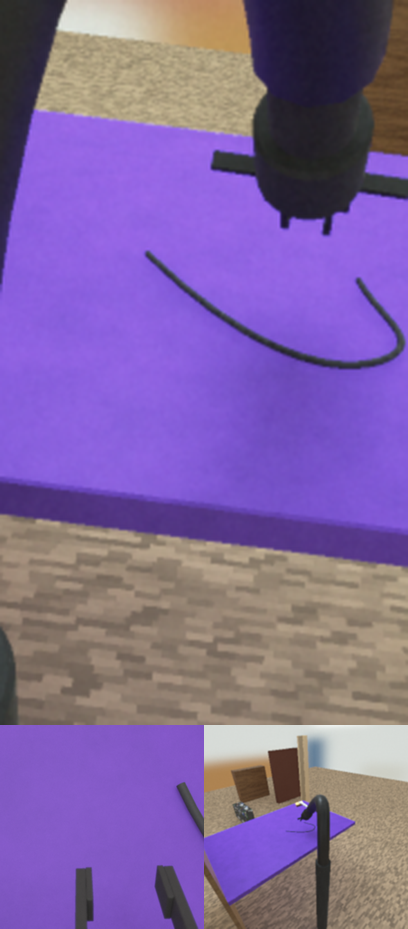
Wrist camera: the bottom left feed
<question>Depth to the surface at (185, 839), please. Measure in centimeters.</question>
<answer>Approximately 21.0 centimeters</answer>
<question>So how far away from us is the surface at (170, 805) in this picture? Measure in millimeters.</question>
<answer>Approximately 214 millimeters</answer>
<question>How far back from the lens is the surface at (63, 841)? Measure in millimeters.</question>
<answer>Approximately 203 millimeters</answer>
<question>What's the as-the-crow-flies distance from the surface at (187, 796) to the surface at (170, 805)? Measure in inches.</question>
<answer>Approximately 0.5 inches</answer>
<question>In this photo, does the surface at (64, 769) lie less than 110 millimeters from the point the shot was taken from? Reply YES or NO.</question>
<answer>NO</answer>
